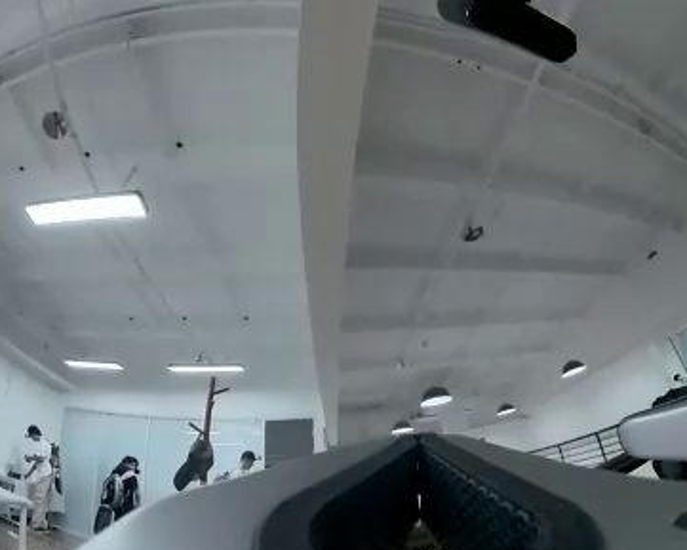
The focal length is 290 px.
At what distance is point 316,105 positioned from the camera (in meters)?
0.893

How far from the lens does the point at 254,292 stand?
4.155 metres

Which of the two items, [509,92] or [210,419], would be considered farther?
[509,92]

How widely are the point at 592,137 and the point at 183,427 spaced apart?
24.468ft

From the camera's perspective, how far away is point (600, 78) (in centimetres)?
150.9

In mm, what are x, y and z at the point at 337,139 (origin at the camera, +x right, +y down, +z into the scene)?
(-35, -482, 1008)

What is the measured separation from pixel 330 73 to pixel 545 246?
384.2cm

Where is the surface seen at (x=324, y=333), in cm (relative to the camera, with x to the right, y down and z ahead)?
(-15.0, 43.5, 215.0)

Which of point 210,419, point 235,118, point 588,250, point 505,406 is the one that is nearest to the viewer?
point 210,419

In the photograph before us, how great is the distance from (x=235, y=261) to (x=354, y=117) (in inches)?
121.48

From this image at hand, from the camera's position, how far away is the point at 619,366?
4.320 m

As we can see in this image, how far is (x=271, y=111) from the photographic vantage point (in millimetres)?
2311

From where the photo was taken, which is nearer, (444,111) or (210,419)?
(210,419)

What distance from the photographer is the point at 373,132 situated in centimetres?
239.6

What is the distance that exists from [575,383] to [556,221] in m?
5.032

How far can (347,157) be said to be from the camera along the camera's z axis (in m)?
1.074

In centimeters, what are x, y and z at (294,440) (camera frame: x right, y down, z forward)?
(-100.4, 292.6, 480.7)

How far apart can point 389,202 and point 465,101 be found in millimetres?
1244

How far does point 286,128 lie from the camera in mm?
2432

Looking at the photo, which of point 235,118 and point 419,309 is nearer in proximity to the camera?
point 235,118

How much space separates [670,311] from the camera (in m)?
3.332

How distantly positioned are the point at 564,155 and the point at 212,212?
3742 mm

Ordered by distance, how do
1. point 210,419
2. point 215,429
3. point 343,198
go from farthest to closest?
point 215,429 > point 210,419 > point 343,198
